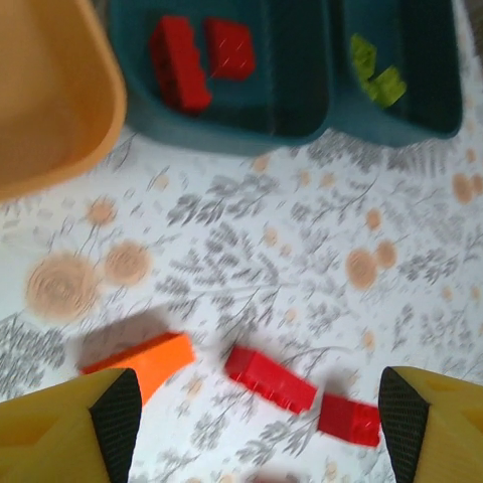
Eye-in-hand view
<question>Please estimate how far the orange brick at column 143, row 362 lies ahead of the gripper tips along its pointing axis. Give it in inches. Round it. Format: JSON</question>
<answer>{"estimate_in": 4}</answer>
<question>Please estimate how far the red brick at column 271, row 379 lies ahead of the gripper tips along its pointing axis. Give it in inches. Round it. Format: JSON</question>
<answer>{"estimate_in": 5}</answer>
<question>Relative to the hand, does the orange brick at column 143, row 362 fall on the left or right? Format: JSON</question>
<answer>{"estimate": "left"}</answer>
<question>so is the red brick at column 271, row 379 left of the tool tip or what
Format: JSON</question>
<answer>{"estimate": false}</answer>
